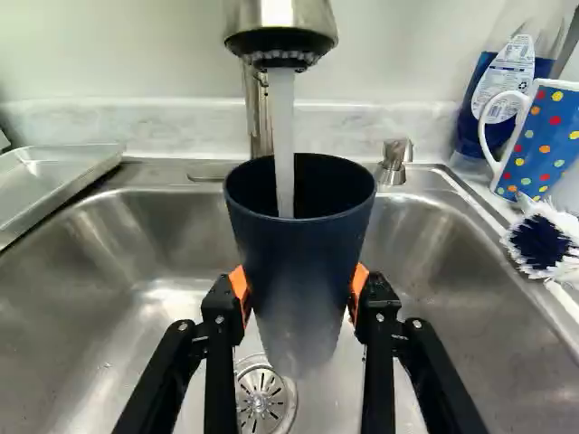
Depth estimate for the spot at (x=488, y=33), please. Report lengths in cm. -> Around 29.8 cm.
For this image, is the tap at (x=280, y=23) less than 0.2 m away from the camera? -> Yep.
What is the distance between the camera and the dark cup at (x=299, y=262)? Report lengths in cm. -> Around 8.6 cm.
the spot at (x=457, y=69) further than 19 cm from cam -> Yep.
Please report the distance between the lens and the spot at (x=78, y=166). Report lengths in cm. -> Around 35.8 cm.
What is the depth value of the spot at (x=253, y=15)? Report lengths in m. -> Around 0.075 m.
